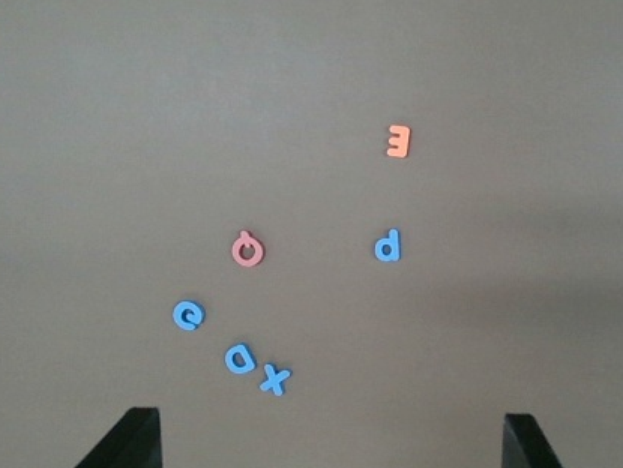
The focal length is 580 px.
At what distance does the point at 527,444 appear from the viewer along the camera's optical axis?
127 mm

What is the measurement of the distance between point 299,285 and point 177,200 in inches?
6.35

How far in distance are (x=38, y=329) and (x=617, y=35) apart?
705 mm

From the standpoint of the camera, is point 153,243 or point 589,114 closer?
point 589,114

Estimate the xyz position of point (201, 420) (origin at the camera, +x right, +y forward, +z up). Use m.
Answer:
(-0.124, 0.684, -0.213)

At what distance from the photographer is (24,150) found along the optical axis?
66.8cm

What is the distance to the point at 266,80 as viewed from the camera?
61.2 cm

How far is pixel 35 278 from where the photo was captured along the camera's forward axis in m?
0.690

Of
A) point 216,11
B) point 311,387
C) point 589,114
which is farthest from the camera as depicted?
point 311,387

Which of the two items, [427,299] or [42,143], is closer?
[427,299]

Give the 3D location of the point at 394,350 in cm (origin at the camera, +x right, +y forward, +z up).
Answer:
(9.1, 63.3, -12.7)

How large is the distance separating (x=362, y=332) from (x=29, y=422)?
1.351 feet

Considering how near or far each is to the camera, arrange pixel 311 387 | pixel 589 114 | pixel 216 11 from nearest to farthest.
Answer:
1. pixel 589 114
2. pixel 216 11
3. pixel 311 387

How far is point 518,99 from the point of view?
57.1cm

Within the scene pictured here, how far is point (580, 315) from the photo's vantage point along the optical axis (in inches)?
23.36

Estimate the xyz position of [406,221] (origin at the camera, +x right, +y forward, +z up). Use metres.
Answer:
(0.100, 0.609, 0.014)

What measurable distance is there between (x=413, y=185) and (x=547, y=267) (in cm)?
16.6

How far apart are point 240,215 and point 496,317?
0.295 metres

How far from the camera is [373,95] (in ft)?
1.953

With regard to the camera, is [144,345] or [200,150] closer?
[200,150]

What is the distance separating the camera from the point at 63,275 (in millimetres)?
684

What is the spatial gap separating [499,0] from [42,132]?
1.657 ft

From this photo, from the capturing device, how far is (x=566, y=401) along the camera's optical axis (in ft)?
2.000
